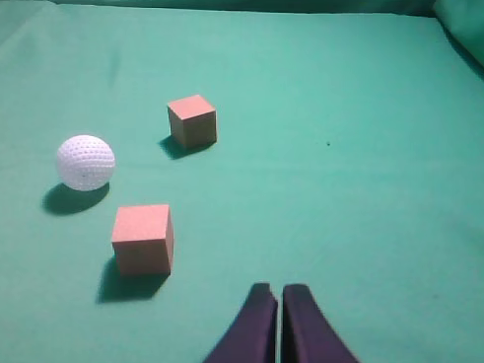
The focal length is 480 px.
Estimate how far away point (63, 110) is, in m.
0.437
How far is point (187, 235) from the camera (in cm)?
31.5
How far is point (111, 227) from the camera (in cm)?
31.9
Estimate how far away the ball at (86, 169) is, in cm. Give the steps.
Real span: about 3.8 cm
Edge pixels: (86, 135), (86, 190)
Span in the image = 190 - 135 = 55 px
Depth = focal length * real span / span in the image = 480 * 3.8 / 55 = 33.2 cm
